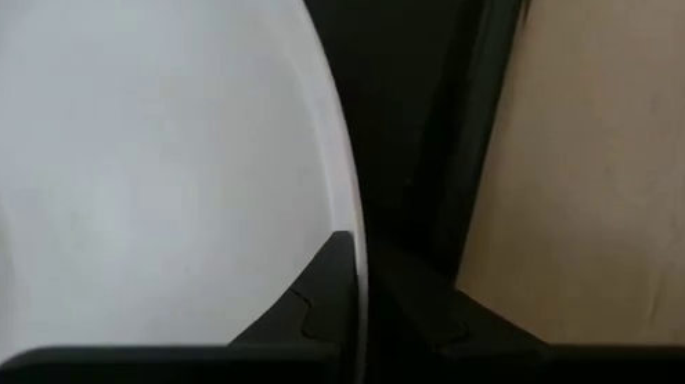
pixel x=4, y=192 depth value = 18.4 cm
pixel x=94, y=64 depth value = 16.2 cm
pixel x=298, y=288 depth value = 7.7 cm
pixel x=130, y=43 depth value = 15.4 cm
pixel x=532, y=94 depth value = 15.5 cm
